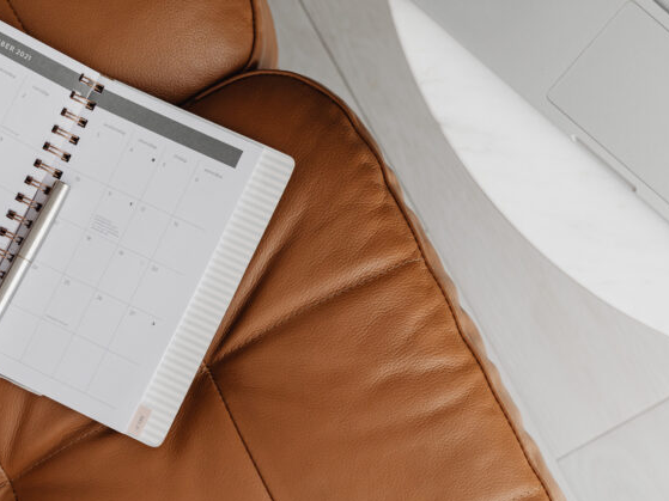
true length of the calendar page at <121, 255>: 21 centimeters
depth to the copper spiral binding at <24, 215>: 90 centimeters
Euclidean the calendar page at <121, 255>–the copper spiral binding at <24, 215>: 7 centimeters
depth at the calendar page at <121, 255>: 90 centimeters
